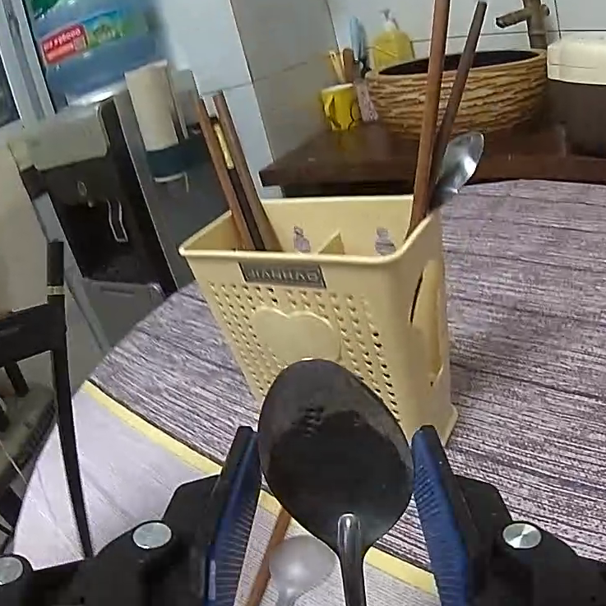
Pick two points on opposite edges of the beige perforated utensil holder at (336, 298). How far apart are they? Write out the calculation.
Real span ≈ 13.6 cm
Edges: (221, 331), (446, 312)
Span in the image = √((446 - 221)² + (331 - 312)²) = 226 px
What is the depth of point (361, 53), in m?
1.20
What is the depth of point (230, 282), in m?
0.28
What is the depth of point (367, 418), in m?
0.11
